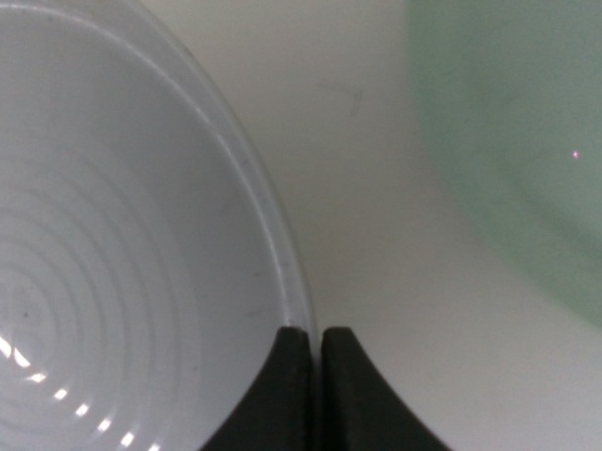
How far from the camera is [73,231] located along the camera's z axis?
0.428 feet

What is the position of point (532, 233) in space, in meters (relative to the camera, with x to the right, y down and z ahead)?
(0.068, 0.002, 0.172)

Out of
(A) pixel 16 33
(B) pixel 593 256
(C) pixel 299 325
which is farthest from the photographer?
(C) pixel 299 325

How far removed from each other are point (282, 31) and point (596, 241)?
0.12 metres

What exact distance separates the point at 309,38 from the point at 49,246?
0.347 ft

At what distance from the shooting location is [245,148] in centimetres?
18.9

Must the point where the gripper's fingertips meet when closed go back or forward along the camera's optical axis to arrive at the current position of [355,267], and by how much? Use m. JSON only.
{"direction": "forward", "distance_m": 0.067}

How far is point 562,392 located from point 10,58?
17.4cm

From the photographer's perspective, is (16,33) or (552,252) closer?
(16,33)

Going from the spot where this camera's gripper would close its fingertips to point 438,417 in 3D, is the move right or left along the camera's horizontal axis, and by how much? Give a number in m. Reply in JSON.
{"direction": "right", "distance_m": 0.042}

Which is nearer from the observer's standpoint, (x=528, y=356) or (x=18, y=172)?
(x=18, y=172)

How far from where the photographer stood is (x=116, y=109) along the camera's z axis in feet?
0.41

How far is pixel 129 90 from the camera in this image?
12.5 cm

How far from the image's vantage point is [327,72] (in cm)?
18.5

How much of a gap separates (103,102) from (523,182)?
0.12 meters

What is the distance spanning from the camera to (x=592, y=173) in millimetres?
167

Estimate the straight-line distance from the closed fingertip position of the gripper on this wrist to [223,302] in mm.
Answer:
26

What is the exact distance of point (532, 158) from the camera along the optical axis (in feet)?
0.56

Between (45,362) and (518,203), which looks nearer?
(45,362)

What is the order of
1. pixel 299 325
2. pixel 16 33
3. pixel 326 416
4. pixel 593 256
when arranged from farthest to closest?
pixel 299 325, pixel 593 256, pixel 16 33, pixel 326 416

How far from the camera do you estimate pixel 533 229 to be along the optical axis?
0.565ft

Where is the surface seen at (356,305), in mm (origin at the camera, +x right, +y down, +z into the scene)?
(18, 26, 187)

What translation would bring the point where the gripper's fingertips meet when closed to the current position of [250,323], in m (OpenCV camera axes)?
(-0.013, -0.010, 0.009)

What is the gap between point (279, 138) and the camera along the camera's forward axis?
0.619 feet

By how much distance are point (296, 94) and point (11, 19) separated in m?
0.09

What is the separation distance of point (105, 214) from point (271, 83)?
84mm

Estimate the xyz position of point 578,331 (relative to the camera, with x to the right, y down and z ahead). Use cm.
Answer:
(8.1, 3.1, 17.0)
